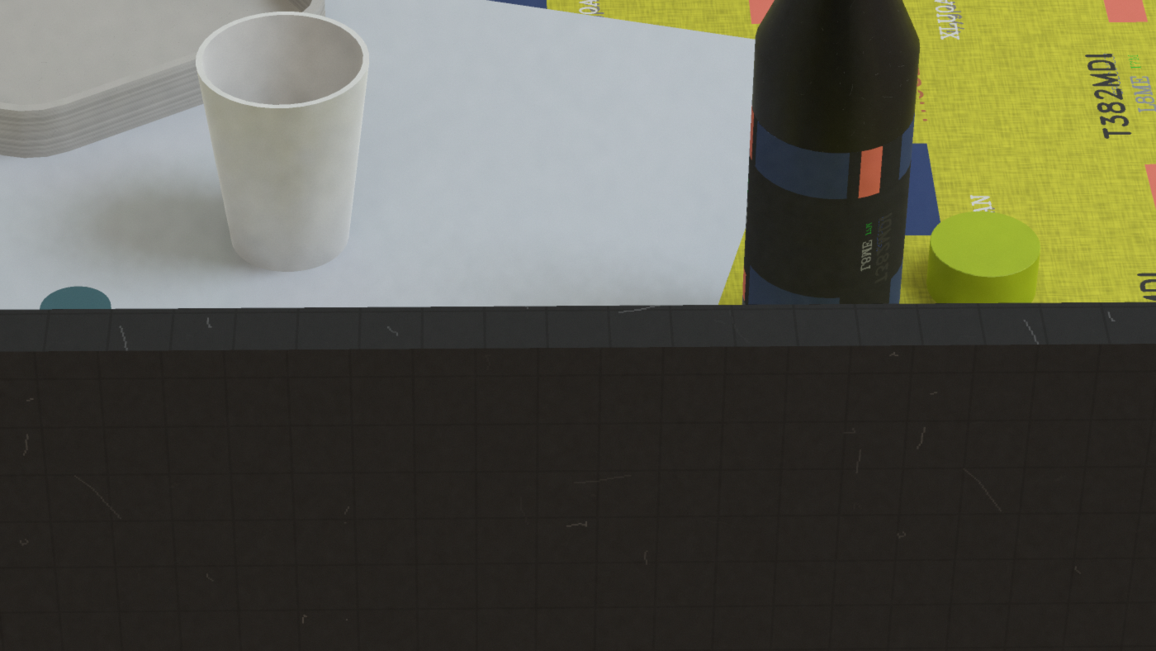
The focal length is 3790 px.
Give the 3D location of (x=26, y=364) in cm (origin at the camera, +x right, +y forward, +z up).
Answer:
(-16.0, 110.1, -1.1)

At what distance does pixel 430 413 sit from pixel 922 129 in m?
0.939

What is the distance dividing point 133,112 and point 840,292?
1.407ft

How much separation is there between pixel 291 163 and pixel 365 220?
0.314 ft

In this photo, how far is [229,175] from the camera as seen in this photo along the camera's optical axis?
1881mm

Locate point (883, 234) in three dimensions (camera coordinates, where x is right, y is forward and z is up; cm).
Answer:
(14.4, 178.0, 4.3)

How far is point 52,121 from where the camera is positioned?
1.976 m

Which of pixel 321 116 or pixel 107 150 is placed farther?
pixel 107 150

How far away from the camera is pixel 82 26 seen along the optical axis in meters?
2.081

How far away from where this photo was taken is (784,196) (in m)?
1.763

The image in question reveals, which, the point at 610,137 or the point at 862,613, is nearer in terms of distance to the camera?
the point at 862,613

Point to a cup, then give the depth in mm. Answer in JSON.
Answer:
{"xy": [285, 133], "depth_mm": 1846}

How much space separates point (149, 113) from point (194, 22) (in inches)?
3.69

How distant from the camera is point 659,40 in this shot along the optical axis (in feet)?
6.832

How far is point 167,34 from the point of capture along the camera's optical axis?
6.808 ft

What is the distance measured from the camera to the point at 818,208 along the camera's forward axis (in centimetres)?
176.0

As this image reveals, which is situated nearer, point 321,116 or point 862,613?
point 862,613

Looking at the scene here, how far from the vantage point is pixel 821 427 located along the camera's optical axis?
1.124 meters
